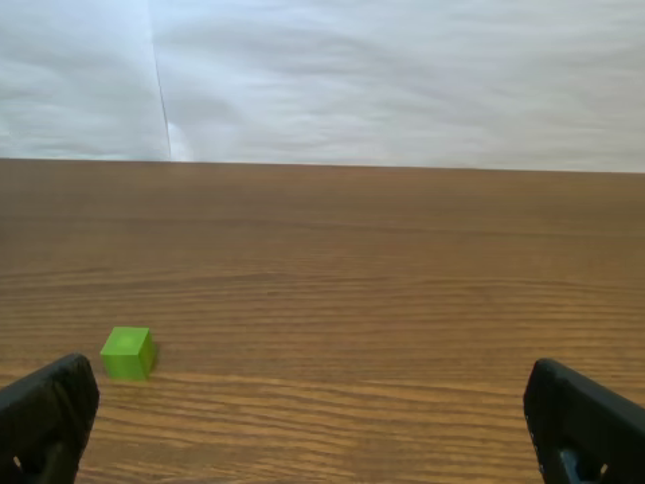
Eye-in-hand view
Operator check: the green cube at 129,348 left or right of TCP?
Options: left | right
left
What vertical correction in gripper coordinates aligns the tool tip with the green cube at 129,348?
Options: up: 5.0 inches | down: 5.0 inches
down: 5.0 inches
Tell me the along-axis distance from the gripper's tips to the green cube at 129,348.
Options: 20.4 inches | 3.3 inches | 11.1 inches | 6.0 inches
6.0 inches
